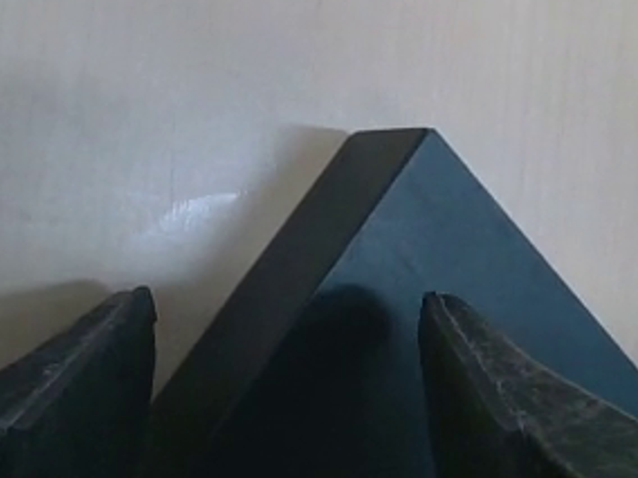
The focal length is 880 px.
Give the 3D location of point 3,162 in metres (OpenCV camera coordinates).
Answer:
(-0.050, -0.012, 0.140)

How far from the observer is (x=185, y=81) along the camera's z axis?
155 mm

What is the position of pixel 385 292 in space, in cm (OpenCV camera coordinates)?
(1.1, 0.9, 15.3)

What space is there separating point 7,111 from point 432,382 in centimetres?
7.9

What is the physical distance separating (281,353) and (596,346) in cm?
6.9

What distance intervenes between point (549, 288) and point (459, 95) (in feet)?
0.155

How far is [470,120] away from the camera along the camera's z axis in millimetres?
192

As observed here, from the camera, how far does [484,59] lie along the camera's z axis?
0.632 feet

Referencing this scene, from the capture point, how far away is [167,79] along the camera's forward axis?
0.154 m

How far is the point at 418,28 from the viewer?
18.2 centimetres

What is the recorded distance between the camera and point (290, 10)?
0.544 ft

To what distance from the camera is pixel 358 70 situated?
0.175 metres

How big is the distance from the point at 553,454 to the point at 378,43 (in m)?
0.116

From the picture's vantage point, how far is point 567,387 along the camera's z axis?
100 mm

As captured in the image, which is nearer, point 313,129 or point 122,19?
point 122,19

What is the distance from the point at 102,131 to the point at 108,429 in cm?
5.5

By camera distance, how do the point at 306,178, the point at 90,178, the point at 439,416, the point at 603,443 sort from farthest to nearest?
the point at 306,178
the point at 90,178
the point at 439,416
the point at 603,443

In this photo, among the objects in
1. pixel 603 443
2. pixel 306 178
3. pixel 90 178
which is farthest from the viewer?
pixel 306 178

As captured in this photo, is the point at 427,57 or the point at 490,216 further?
the point at 427,57

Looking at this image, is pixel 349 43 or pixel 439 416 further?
pixel 349 43

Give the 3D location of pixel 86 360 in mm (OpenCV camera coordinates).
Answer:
(-29, 15, 109)

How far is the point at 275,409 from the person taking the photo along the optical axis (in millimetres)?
145

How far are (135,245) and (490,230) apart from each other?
6.4cm
